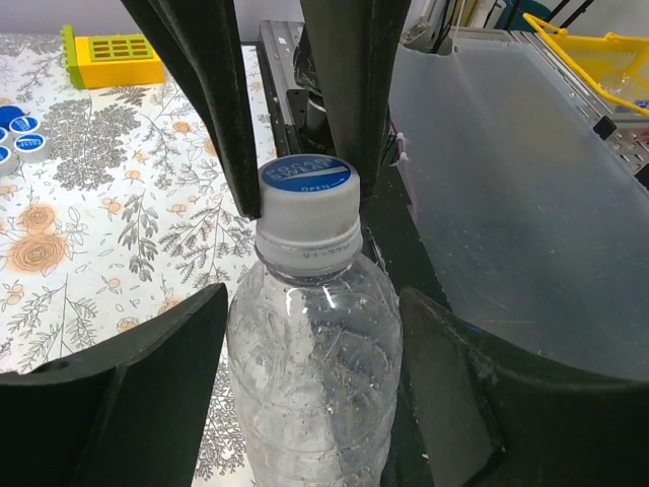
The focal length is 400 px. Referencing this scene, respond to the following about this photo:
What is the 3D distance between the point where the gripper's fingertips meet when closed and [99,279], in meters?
0.276

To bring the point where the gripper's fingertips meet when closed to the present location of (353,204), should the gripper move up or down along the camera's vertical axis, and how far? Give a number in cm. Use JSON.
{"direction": "up", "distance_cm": 2.9}

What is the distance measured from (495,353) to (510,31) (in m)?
0.937

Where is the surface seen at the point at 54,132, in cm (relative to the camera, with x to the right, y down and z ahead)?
(-29.5, -12.9, 44.2)

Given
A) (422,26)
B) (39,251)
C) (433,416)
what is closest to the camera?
(433,416)

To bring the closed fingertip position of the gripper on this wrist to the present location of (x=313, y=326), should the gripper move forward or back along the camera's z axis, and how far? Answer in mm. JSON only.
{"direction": "back", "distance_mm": 35}

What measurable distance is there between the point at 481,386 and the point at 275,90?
552 millimetres

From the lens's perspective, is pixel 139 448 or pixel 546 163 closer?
pixel 139 448

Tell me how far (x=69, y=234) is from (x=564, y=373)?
0.409m

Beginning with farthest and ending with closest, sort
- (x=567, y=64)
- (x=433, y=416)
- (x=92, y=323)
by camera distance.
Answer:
1. (x=567, y=64)
2. (x=92, y=323)
3. (x=433, y=416)

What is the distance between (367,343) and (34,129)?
1.529 ft

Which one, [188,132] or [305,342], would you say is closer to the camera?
[305,342]

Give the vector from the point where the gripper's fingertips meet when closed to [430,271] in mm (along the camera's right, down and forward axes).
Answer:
(120, 7, 264)

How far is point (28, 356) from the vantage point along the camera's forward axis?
302mm

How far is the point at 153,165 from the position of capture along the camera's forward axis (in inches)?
17.17

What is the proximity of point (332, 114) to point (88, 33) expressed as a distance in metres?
0.659

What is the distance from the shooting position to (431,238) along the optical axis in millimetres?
441

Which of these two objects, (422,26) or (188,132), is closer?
(188,132)

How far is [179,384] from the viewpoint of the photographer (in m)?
0.097

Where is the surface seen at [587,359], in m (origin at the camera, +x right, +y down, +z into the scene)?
(0.265, 0.110, 0.384)

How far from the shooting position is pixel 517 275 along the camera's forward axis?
0.432 m

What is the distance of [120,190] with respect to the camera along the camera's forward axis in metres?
0.410

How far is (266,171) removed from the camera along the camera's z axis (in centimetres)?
11.0

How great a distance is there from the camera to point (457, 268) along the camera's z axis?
0.423 meters

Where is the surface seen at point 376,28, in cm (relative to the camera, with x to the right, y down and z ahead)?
(1.3, -4.7, 8.4)

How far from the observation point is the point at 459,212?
473 mm

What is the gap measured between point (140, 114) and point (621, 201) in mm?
644
